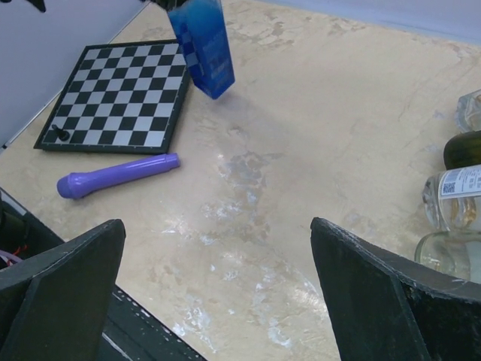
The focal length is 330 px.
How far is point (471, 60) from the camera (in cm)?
57.5
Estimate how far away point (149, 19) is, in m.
0.860
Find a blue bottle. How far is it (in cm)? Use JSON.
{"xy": [206, 22], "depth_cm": 45.9}
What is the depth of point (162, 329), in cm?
47.7
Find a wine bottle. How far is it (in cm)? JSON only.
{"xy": [476, 197], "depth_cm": 37.1}
